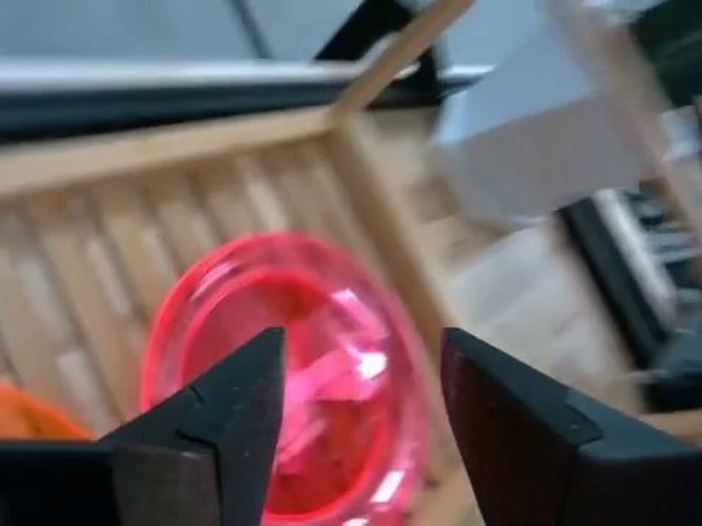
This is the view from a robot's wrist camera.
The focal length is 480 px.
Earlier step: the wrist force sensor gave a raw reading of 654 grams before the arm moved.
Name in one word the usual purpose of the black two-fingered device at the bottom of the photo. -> Gripping
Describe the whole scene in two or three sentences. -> A shiny, round pink dish sits on a light wooden rack with slats, with part of an orange object at the left edge. Two dark gripper fingers reach in from the bottom of the view. The background is blurry, with a pale grey angular object and some dark items towards the upper right.
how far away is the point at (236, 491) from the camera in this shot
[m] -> 0.065 metres.
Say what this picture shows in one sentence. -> A black two-fingered gripper is held over a shiny, round pink dish in a slatted wooden rack.
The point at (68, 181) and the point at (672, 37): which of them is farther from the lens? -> The point at (672, 37).
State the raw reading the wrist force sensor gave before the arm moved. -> 654 grams
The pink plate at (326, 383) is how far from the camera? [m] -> 0.252 metres.
